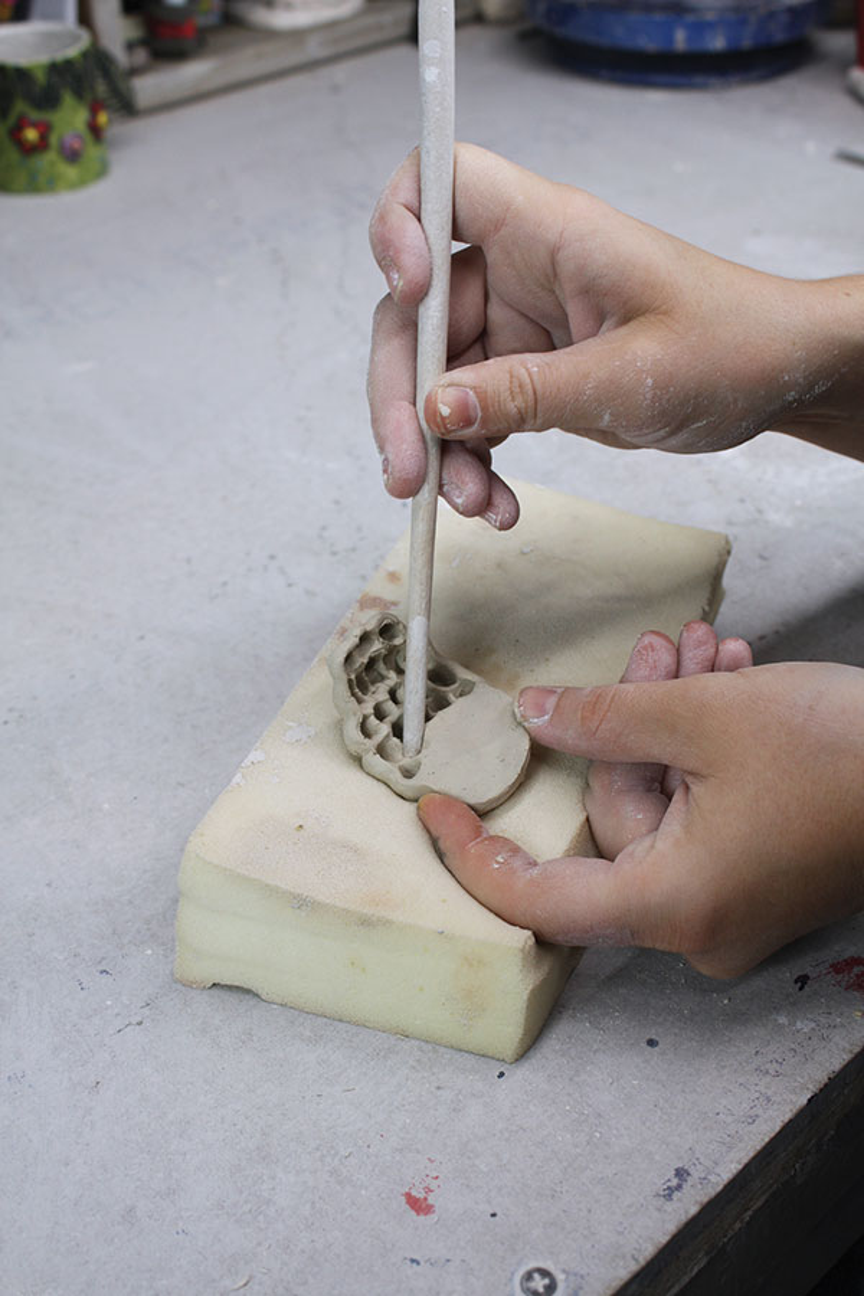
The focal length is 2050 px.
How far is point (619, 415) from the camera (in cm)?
55.4
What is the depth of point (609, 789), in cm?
53.9
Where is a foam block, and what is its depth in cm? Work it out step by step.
Location: (366, 848)
Edge pixels: (280, 1000), (630, 516)
Size in pixels = √((630 - 280)² + (1000 - 516)²) = 597 px
Real size ≈ 15.5 cm
Depth = focal length × real size / size in pixels = 2050 × 15.5 / 597 = 53.2 cm
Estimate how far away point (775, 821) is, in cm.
50.6
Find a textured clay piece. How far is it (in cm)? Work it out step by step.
Location: (452, 719)
Edge pixels: (334, 648), (514, 788)
Size in pixels = √((514 - 334)² + (788 - 648)²) = 228 px
Real size ≈ 6.2 cm
Depth = focal length × real size / size in pixels = 2050 × 6.2 / 228 = 55.7 cm
